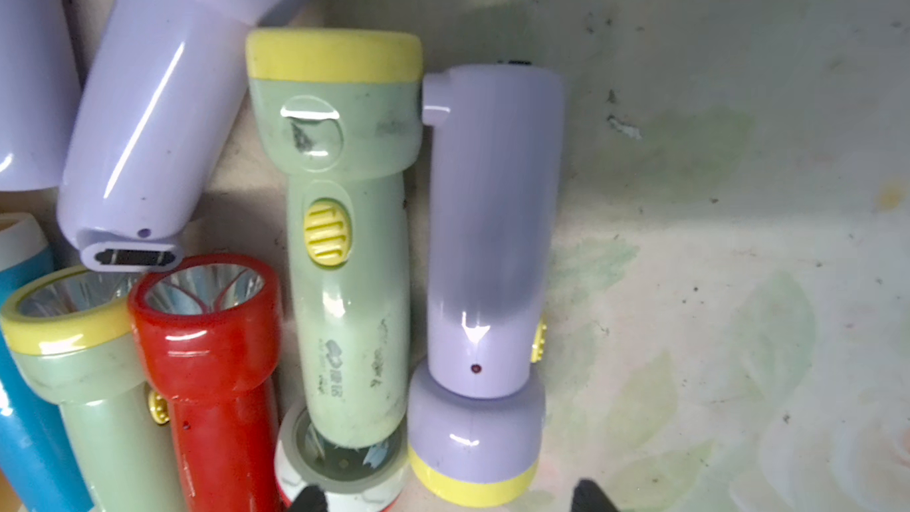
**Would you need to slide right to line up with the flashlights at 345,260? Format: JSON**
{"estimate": false}

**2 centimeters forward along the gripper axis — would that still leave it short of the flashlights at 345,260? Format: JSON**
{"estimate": true}

